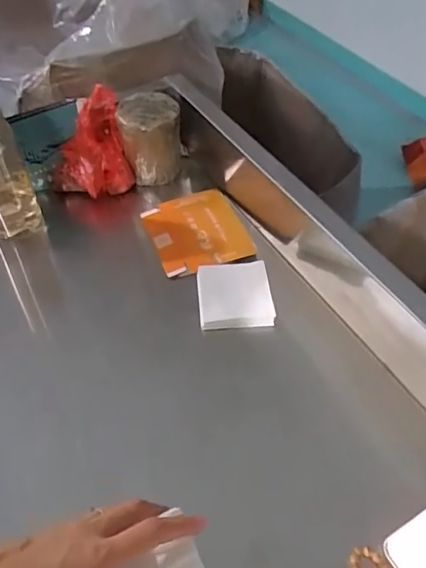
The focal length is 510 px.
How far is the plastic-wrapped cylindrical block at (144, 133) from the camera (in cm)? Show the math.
Opposite edges: (148, 91), (148, 187)
Physical size ≈ 15.0 cm
Size in the image = 187 - 91 = 96 px
Depth = focal length · physical size / size in the image = 510 · 15.0 / 96 = 79.7 cm
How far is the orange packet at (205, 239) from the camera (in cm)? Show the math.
Opposite edges: (153, 245), (239, 220)
Physical size ≈ 12.9 cm
Size in the image = √((239 - 153)² + (245 - 220)²) = 90 px
Depth = focal length · physical size / size in the image = 510 · 12.9 / 90 = 73.1 cm
